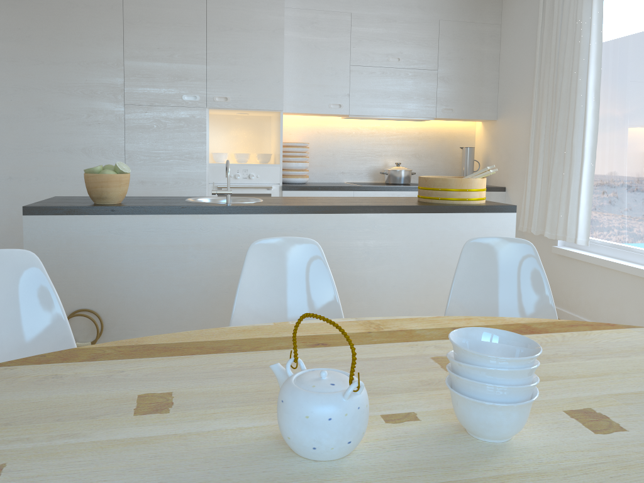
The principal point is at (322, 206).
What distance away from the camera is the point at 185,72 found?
424 centimetres

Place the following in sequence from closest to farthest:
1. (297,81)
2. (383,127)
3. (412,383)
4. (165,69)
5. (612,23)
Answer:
(412,383) < (612,23) < (165,69) < (297,81) < (383,127)

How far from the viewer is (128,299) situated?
8.38 ft

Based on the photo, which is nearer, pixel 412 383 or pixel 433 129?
pixel 412 383

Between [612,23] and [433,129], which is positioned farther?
[433,129]

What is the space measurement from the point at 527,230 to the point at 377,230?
215cm

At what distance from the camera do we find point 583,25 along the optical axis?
3.84 m

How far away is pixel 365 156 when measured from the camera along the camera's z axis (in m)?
5.24

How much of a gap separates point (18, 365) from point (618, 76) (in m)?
3.88

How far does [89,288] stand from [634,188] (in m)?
3.31

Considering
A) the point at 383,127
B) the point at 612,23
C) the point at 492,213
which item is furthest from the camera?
the point at 383,127

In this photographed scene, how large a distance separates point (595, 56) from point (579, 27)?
26 cm

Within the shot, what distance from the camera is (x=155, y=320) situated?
2588mm

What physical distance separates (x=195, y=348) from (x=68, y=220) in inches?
56.3

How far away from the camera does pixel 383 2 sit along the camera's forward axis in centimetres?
474

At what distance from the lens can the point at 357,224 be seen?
2770 millimetres

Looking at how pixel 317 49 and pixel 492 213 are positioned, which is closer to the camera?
pixel 492 213

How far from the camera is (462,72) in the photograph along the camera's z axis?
496cm

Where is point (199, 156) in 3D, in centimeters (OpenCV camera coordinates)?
(-95, -38, 432)

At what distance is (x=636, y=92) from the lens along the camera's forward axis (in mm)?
3601

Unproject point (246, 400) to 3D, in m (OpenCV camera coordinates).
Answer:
(-0.14, 0.37, 1.05)

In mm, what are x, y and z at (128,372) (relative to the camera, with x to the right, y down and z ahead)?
(-409, 351, 1176)

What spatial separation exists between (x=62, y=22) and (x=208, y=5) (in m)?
1.05
